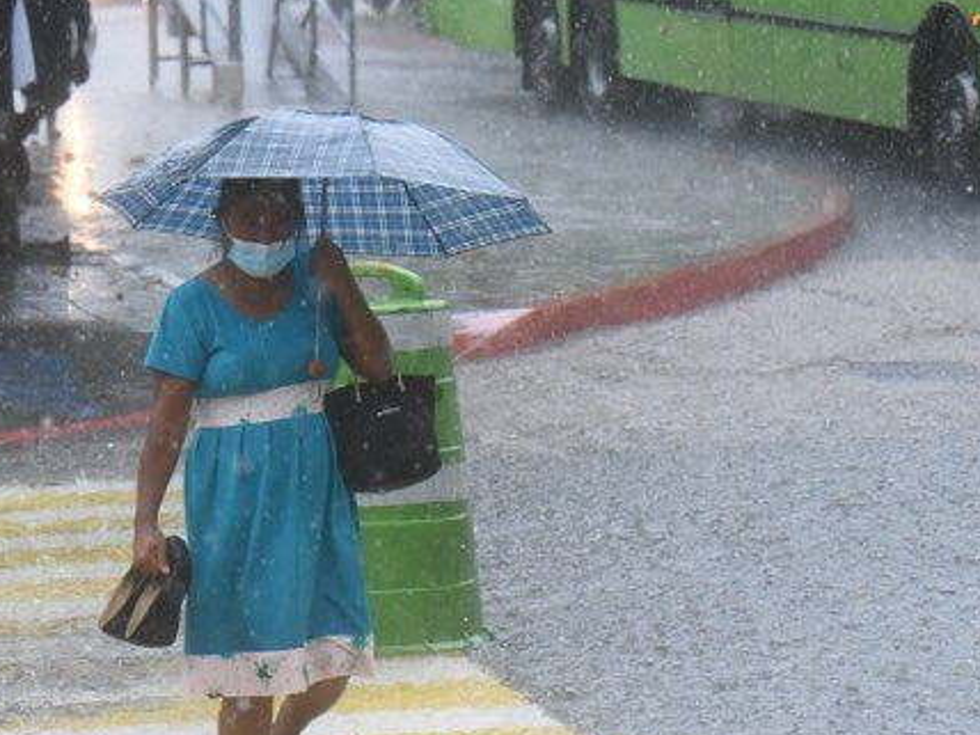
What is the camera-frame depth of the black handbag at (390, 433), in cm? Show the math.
Edges: (396, 375), (396, 491)
True size across the line of sight ~ 23.1 cm
Apparent size = 491 - 375 = 116 px
Focal length ~ 2970 px
Depth = focal length * true size / apparent size = 2970 * 23.1 / 116 = 591.4 cm
